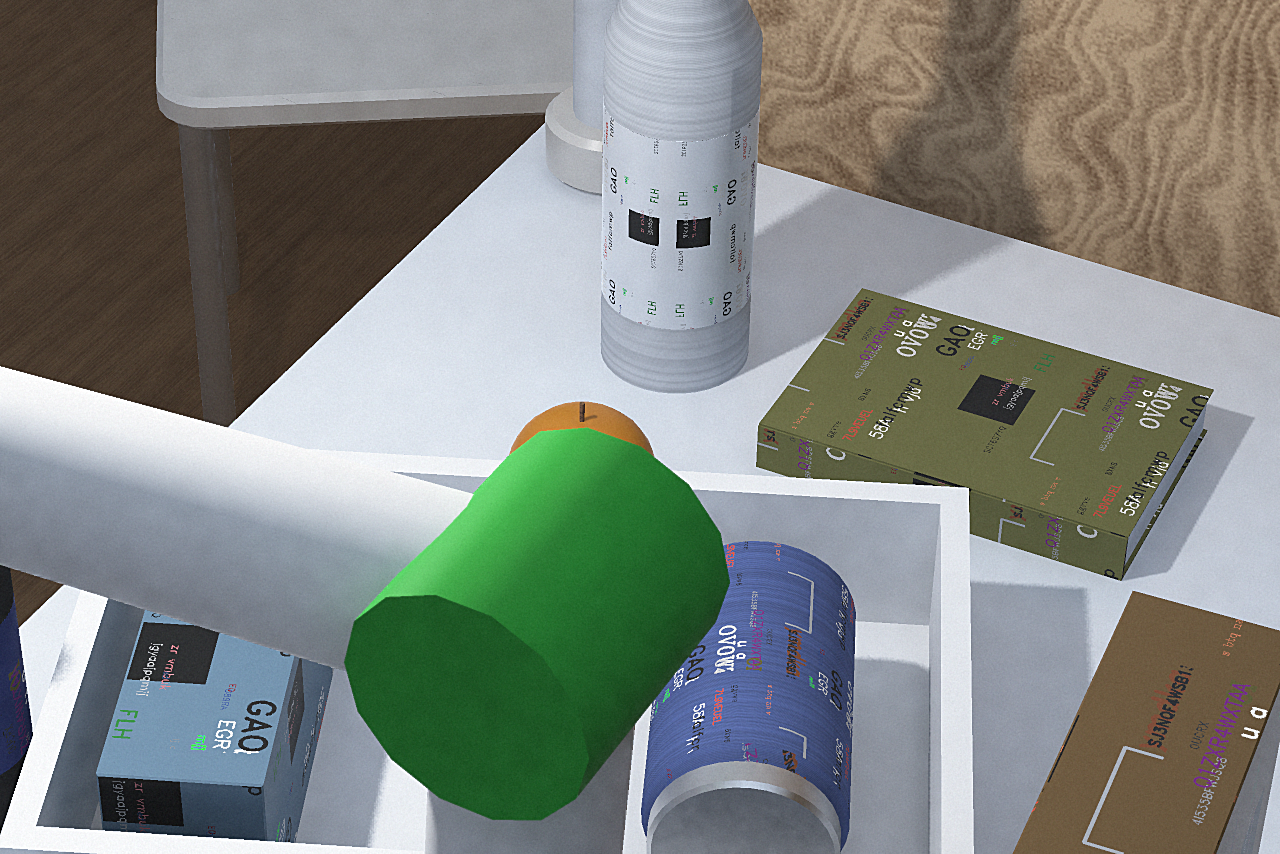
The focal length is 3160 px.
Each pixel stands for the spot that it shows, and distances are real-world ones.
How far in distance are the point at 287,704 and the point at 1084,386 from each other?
47.2 centimetres

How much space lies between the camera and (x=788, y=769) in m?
1.27

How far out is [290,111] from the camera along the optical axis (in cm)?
252.4

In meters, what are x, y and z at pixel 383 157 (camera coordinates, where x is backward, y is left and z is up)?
(-3.293, 0.267, 0.281)

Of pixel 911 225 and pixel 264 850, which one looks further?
pixel 911 225

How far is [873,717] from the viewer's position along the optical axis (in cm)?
140.3

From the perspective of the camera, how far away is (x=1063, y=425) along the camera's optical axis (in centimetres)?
153.5

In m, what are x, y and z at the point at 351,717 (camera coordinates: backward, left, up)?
(-1.397, 0.128, -0.128)

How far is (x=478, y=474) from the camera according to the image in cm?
142.0

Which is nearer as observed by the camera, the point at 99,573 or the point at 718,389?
the point at 99,573

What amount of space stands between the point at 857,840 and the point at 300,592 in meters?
0.75

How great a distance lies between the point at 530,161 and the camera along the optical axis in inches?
69.36

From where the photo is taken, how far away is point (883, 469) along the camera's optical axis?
4.961 ft

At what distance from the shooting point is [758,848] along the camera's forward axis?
4.175 feet

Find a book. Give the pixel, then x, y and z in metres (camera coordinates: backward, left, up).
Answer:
(990, 428), at (-1.533, -0.170, -0.001)

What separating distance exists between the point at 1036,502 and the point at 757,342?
0.21 meters

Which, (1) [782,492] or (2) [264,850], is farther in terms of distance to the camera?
(1) [782,492]

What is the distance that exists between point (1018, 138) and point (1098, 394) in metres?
0.21
